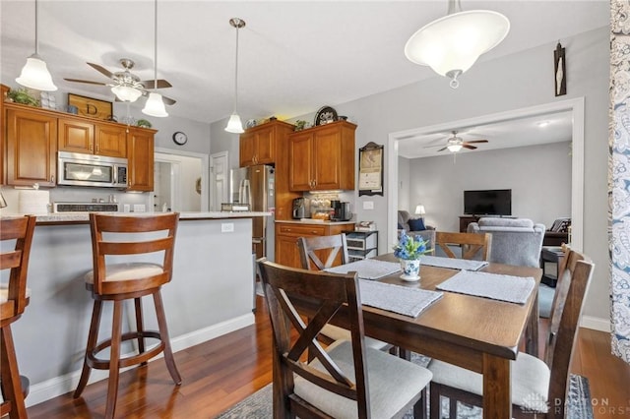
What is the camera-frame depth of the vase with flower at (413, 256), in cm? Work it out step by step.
Edge pixels: (419, 234), (403, 280)
Physical size across the line of sight ≈ 24.1 cm
Size in pixels = √((419 - 403)² + (280 - 234)²) = 49 px
Focal length ≈ 290 px
Distance from the camera = focal length × physical size / size in pixels = 290 × 24.1 / 49 = 142.6 cm
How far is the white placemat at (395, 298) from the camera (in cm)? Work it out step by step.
Edge pixels: (358, 283), (441, 296)
Physical size across the line of sight ≈ 33.1 cm
Size in pixels = √((441 - 358)² + (296 - 283)²) = 84 px
Distance from the camera = focal length × physical size / size in pixels = 290 × 33.1 / 84 = 114.3 cm
